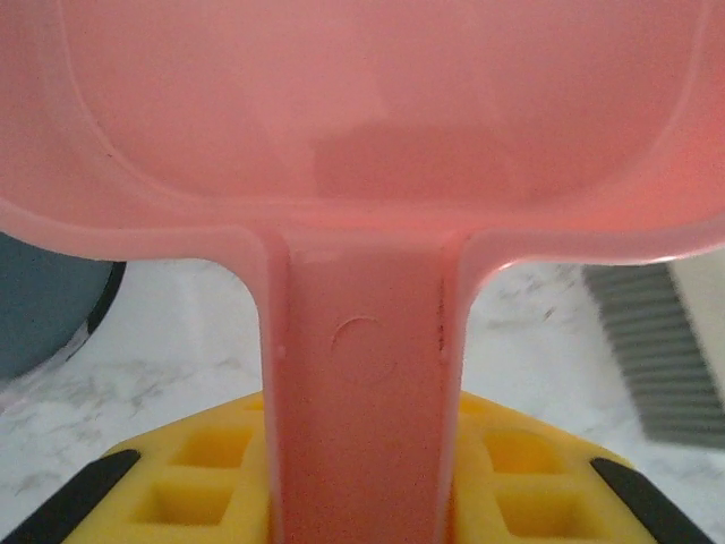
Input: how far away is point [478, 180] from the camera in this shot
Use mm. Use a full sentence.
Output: From the lens, point [478, 180] is about 89 millimeters away.
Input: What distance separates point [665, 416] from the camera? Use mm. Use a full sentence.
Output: Point [665, 416] lies at roughly 360 millimeters from the camera.
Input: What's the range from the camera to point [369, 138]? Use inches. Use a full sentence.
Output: The camera is separated from point [369, 138] by 3.6 inches.
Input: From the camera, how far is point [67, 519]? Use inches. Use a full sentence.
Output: Point [67, 519] lies at roughly 2.0 inches from the camera.
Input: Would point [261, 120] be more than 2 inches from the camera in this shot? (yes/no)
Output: Yes
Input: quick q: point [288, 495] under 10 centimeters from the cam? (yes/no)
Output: Yes
